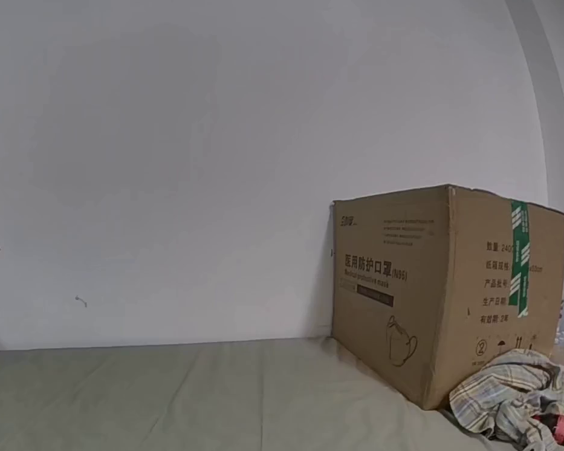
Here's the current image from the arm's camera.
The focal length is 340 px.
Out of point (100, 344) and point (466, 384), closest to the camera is point (466, 384).
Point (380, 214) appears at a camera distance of 983 millimetres.
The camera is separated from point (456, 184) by 1457 millimetres.
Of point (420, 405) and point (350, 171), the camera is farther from point (350, 171).
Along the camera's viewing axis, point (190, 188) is 1149 millimetres out.
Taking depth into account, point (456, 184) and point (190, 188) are 1126 millimetres apart.
